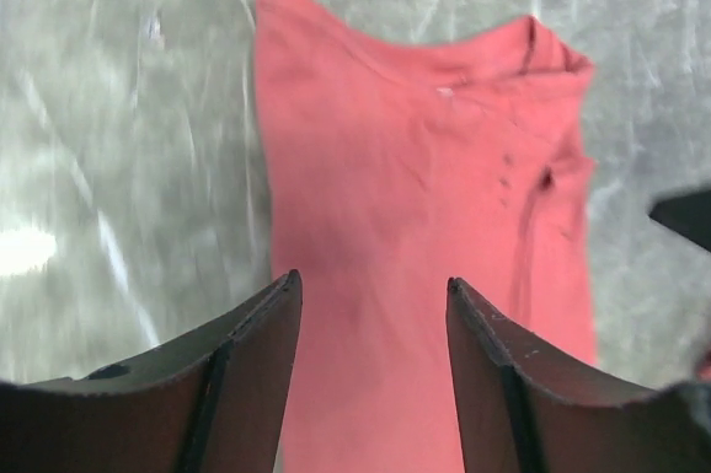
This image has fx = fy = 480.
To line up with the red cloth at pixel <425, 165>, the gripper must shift right.
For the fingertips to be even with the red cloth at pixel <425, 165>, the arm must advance 0.133 metres.
